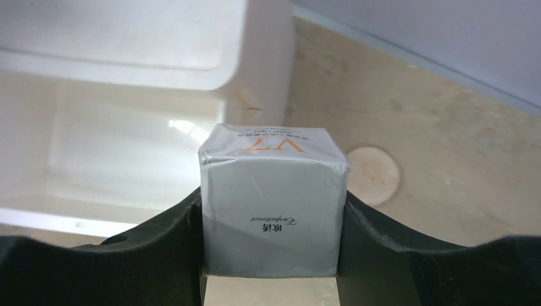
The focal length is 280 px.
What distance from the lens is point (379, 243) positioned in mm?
70

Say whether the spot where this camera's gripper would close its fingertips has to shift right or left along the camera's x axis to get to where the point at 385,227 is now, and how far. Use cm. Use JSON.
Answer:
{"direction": "right", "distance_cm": 3.5}

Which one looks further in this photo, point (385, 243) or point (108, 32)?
point (108, 32)

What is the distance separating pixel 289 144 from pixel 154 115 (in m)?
0.237

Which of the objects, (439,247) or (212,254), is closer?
(439,247)

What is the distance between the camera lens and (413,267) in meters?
0.053

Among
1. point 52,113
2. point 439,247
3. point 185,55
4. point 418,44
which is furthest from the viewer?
point 418,44

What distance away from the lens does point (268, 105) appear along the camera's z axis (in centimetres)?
32.4

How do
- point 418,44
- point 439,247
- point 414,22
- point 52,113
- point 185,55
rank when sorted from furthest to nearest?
point 418,44, point 414,22, point 52,113, point 185,55, point 439,247

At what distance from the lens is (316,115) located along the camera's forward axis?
0.442m

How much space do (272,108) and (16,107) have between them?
274mm

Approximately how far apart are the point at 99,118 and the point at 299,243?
0.990ft

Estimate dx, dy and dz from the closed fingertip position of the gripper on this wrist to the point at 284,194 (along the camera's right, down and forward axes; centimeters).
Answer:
(0.5, -0.2, -4.6)

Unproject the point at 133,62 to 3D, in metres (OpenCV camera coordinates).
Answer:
(-0.116, -0.078, 0.224)

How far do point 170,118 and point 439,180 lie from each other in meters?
0.379

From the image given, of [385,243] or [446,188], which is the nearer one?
[385,243]

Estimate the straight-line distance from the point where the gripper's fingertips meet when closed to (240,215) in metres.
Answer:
0.046

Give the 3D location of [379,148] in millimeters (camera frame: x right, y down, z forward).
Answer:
(159, -15, 423)

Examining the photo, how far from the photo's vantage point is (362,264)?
0.085 metres

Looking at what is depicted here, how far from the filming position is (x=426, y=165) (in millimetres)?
410

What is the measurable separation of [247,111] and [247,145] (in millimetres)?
165

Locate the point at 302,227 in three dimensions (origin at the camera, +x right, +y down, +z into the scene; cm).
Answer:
(1.0, 2.7, 10.8)

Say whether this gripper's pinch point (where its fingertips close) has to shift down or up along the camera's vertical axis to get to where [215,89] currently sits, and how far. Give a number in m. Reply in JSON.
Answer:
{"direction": "up", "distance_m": 0.065}

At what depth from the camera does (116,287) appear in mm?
56

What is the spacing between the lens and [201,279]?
0.107 m

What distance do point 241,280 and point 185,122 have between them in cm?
26.8

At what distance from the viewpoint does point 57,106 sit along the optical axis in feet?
1.050
